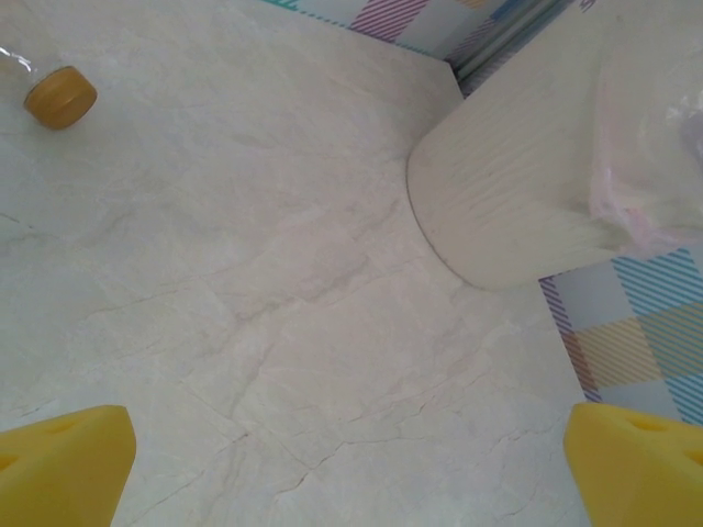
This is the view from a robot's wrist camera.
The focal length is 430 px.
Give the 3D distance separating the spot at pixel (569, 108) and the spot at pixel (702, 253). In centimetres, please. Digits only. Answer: 34.0
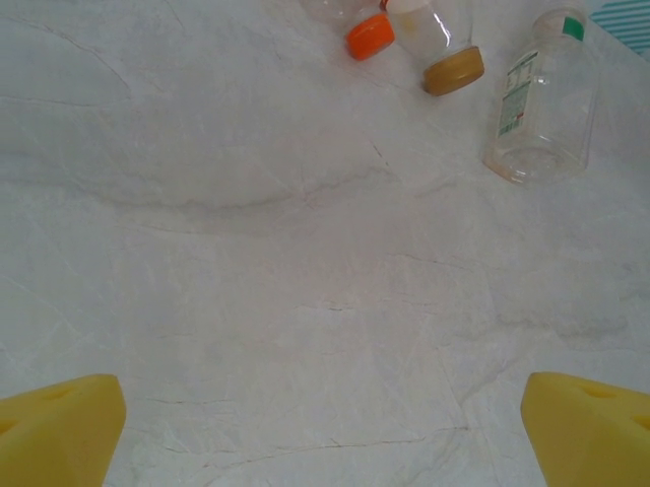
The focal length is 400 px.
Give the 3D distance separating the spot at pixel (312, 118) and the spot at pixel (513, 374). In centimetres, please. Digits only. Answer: 23.6
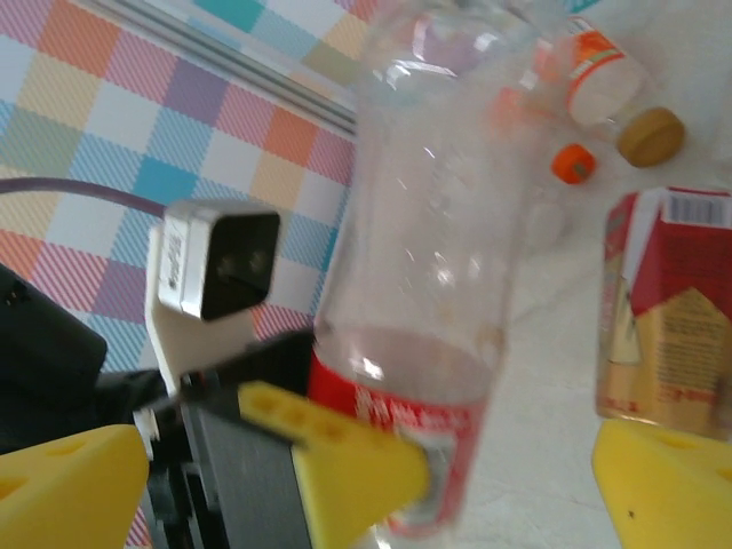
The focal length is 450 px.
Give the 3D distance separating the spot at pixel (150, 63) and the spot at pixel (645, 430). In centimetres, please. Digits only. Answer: 82.5
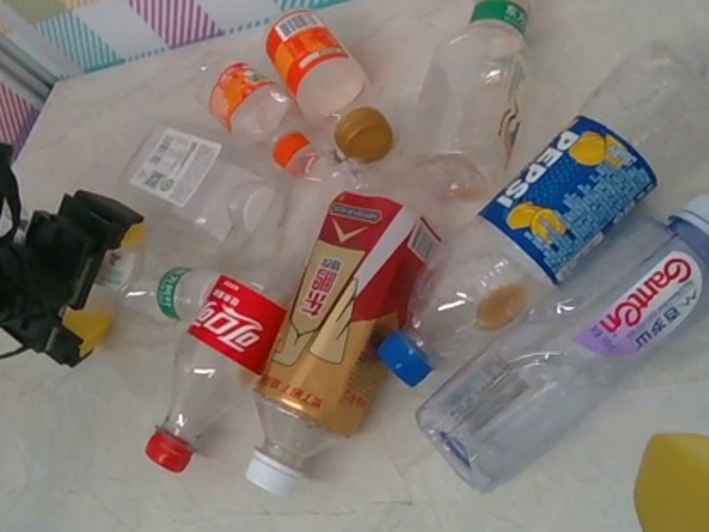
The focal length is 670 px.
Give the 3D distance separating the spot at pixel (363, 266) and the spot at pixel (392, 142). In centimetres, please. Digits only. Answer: 15.0
